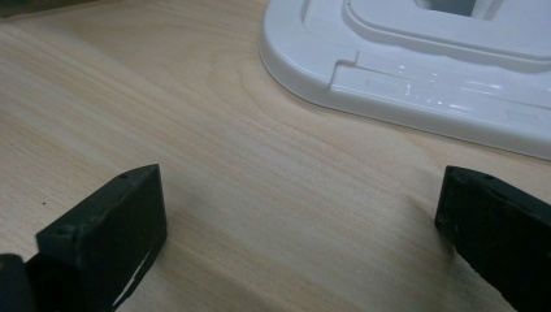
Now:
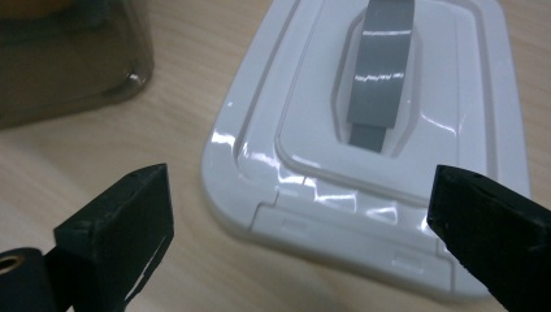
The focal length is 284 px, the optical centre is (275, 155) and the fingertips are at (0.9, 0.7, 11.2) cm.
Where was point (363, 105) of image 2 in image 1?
out of view
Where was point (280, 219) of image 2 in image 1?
[363, 78]
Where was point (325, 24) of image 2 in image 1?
out of view
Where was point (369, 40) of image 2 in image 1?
out of view
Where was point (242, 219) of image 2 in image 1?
[319, 75]
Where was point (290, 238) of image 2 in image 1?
[377, 98]
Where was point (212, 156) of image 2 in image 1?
[274, 16]
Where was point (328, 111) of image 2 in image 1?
out of view
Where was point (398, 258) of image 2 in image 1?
[512, 116]
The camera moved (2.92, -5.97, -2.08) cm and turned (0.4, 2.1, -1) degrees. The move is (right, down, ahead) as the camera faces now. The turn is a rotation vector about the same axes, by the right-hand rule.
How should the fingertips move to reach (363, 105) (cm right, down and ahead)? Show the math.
In image 1: out of view, so can't triangulate
Depth: about 14.6 cm
Right of the camera = (x - centre x) * depth / focal length = (363 - 275) * 14.6 / 284 = 4.5 cm
Down from the camera = (y - centre y) * depth / focal length = (105 - 155) * 14.6 / 284 = -2.6 cm
Offset = (right, down, depth) - fingertips = (4.5, -2.6, 14.6) - (0.9, 0.7, 11.2) = (3.6, -3.3, 3.4) cm
Would the fingertips close on that exact spot? no
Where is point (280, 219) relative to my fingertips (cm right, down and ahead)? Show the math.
In image 1: (363, 78)
Lens distortion: small
Corrected for the turn = (363, 78) rotated by (-0.4, -2.1, 1) degrees = (353, 82)
Parallax in y = 82 - 219 = -137 px
Pixels from centre = 82 - 155 = -73 px
Depth = (focal length * move down - pixels from centre * move ahead) / parallax = (284 * (-5.97) - (-73) * (-2.08)) / (-137) = (-1695.48 - 151.84) / (-137) = -1847.32 / (-137) = 13.5 cm
Right of the camera = (x - centre x) * depth / focal length = (280 - 275) * 13.5 / 284 = 0.2 cm
Down from the camera = (y - centre y) * depth / focal length = (219 - 155) * 13.5 / 284 = 3.0 cm
Offset = (right, down, depth) - fingertips = (0.2, 3.0, 13.5) - (0.9, 0.7, 11.2) = (-0.7, 2.3, 2.3) cm
Would the fingertips close on that exact spot? no
